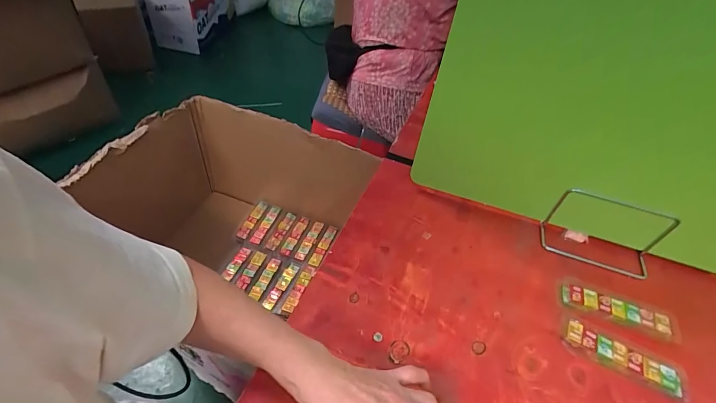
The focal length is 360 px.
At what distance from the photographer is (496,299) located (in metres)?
0.472

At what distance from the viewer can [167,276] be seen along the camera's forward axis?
330 millimetres

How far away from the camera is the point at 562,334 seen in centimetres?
44.9

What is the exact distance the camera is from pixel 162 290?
1.025 ft

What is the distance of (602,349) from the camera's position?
0.424 meters

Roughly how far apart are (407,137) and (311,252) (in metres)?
0.370

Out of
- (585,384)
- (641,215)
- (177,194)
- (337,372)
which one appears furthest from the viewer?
(177,194)

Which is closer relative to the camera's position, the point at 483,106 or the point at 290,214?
the point at 483,106

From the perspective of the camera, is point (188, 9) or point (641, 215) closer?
point (641, 215)

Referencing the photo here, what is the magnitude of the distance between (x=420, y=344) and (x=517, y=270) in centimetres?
18.3

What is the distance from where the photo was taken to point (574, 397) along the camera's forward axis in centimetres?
40.2

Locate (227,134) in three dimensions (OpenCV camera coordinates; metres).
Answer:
(-0.322, -0.166, 0.890)

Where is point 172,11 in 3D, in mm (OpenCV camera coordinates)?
(-1161, -1189, 2263)

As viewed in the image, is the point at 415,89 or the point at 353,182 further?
the point at 415,89

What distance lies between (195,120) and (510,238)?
729 mm

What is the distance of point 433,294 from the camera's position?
473mm

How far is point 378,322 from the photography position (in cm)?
43.9

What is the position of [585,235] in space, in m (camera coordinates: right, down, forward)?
(0.349, 0.052, 0.556)

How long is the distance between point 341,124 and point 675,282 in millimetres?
911

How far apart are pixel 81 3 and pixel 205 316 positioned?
256.0 centimetres

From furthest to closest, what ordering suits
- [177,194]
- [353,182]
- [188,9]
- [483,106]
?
1. [188,9]
2. [177,194]
3. [353,182]
4. [483,106]

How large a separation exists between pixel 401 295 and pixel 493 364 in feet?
0.431

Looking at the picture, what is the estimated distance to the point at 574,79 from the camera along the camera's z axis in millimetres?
583
